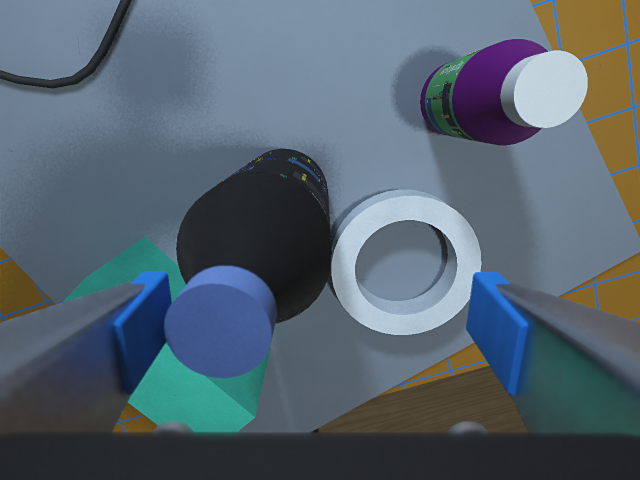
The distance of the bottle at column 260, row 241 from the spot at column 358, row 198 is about 7.0 in.
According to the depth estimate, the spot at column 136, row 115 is 11.3 in from the camera.
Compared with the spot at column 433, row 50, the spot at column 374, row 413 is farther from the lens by 37.5 in.
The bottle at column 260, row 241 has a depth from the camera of 5.4 in.
